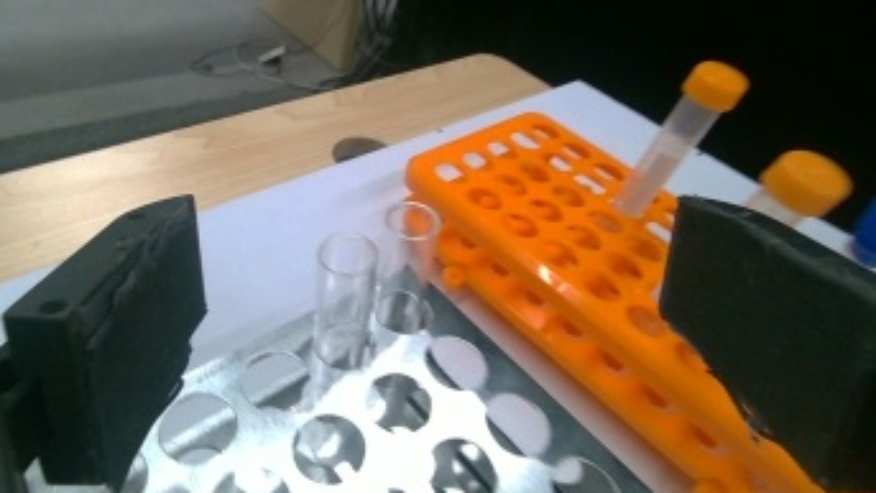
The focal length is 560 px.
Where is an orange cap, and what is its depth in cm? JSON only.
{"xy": [805, 182], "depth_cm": 17.7}
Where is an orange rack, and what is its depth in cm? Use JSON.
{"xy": [560, 259], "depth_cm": 25.5}
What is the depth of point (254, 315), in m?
0.25
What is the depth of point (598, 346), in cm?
25.0
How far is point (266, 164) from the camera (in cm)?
37.1
